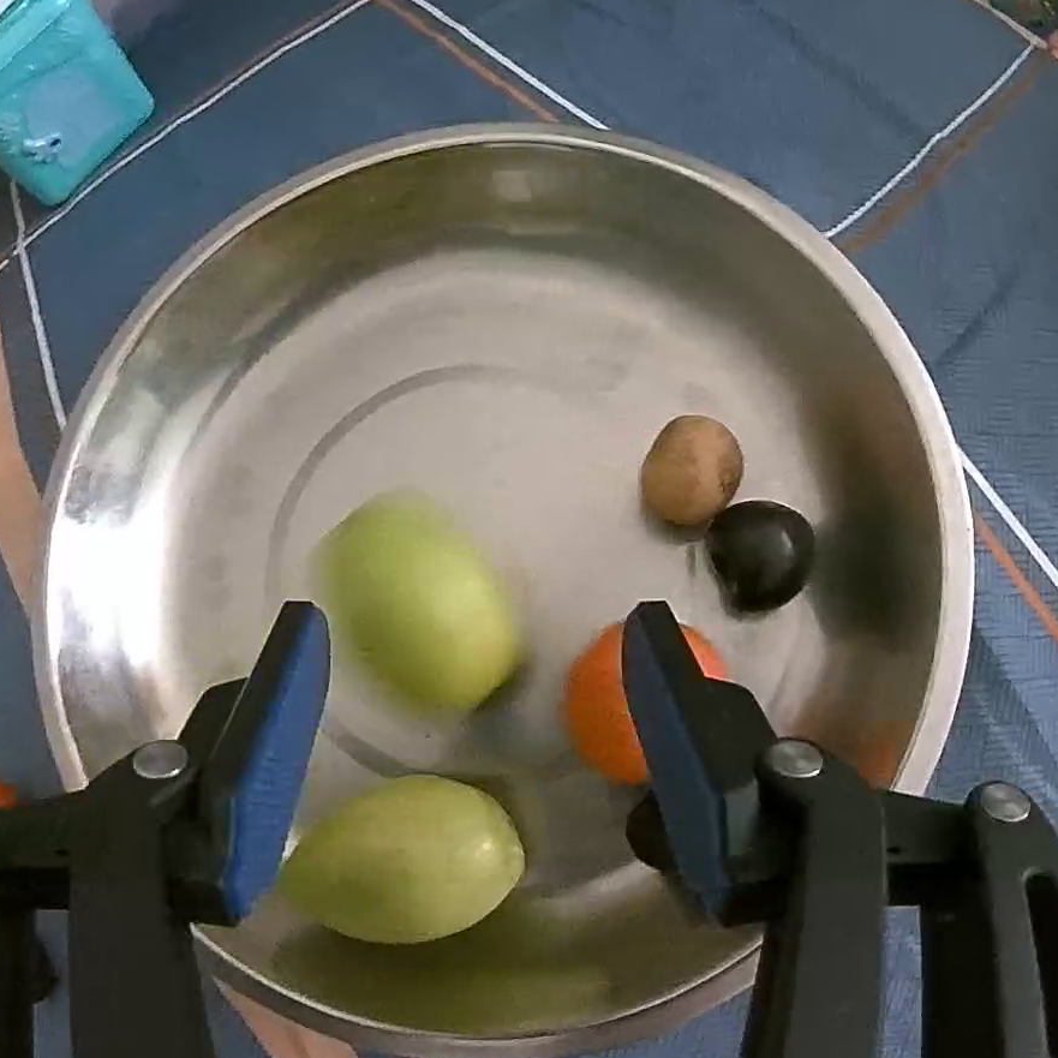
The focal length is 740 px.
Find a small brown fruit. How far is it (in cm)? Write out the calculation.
Position in the image: (689, 476)
Edges: (665, 520), (719, 422)
Span in pixels = √((719 - 665)² + (520 - 422)²) = 112 px
Real span ≈ 2.6 cm
Distance from the camera = focal length × real span / span in pixels = 740 × 2.6 / 112 = 17.2 cm
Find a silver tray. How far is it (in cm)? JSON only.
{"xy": [476, 318], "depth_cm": 21.1}
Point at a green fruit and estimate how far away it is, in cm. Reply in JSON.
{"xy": [410, 860], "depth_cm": 13.2}
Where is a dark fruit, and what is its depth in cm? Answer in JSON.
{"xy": [757, 541], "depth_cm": 15.3}
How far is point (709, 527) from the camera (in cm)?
16.6
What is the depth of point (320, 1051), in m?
0.14
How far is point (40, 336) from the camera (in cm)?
24.9
